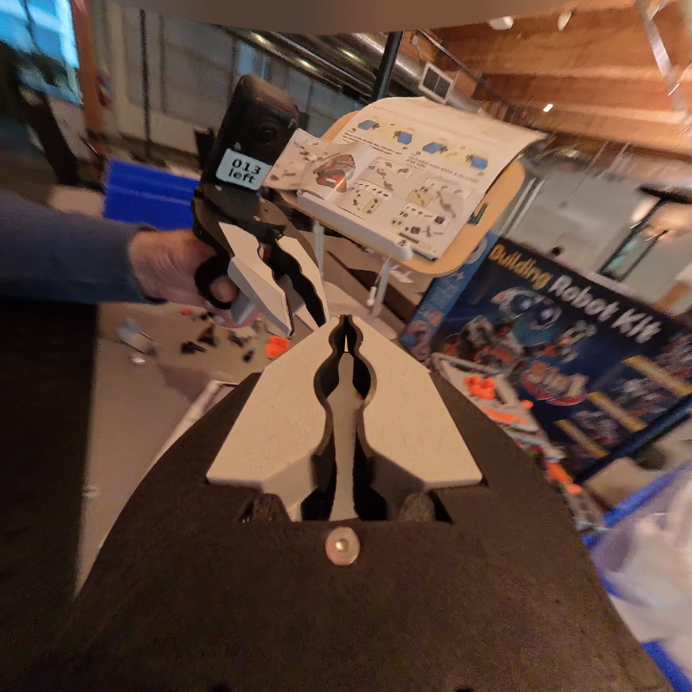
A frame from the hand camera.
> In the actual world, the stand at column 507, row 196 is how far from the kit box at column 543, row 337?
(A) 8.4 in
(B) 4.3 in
A
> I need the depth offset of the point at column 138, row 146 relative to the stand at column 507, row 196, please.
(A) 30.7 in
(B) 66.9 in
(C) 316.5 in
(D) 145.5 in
D
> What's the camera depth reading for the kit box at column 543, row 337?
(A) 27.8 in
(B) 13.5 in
B
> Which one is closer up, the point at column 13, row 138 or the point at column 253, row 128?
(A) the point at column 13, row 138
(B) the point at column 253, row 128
B
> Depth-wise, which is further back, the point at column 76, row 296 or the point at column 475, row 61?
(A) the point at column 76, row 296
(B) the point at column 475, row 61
B
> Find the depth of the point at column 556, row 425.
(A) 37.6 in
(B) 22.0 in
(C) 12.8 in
C
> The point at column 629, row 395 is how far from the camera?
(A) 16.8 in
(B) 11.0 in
B
